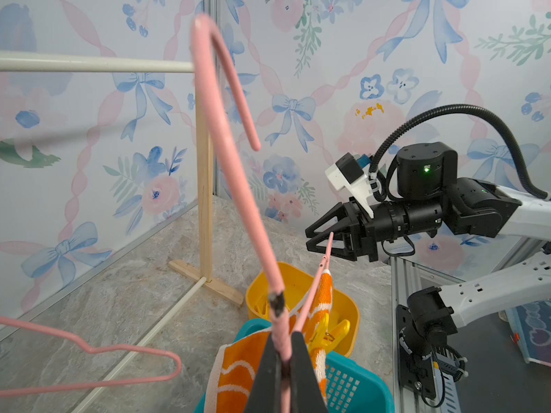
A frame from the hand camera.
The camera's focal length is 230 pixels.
Need to know if the spot at column 124, row 43 is further from the camera than the spot at column 433, row 222. Answer yes or no.
yes
Need to know if the spot at column 531, row 200 is further from the camera than the spot at column 145, row 150. Answer yes or no.
no
Need to know if the spot at column 12, row 380 is further from the camera than the spot at column 288, row 107. Answer yes or no.
no
What's the z-distance of the spot at column 470, row 147 from the camera?
~57.9 cm
What distance is there between the spot at column 433, row 222 and the spot at column 470, row 147?
~40.5 cm
